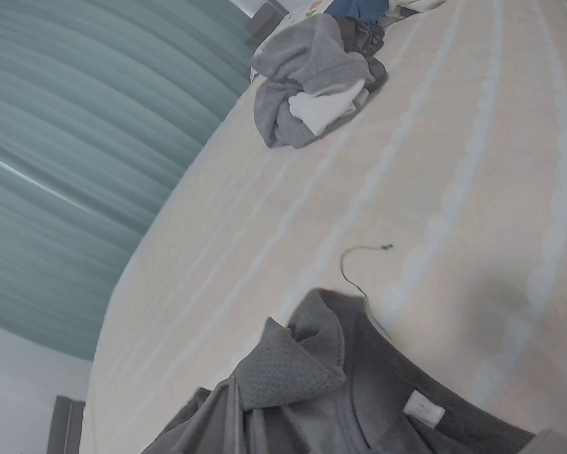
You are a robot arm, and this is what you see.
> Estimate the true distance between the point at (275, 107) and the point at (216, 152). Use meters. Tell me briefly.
Looks like 0.455 m.
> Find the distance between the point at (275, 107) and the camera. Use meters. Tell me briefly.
Close to 0.356 m.
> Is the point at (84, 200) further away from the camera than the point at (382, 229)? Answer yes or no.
Yes
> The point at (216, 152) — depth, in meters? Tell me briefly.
0.748 m or so.
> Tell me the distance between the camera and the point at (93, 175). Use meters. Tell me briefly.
1.083 m, roughly.
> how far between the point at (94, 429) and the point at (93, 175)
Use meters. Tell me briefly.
Roughly 1.401 m.
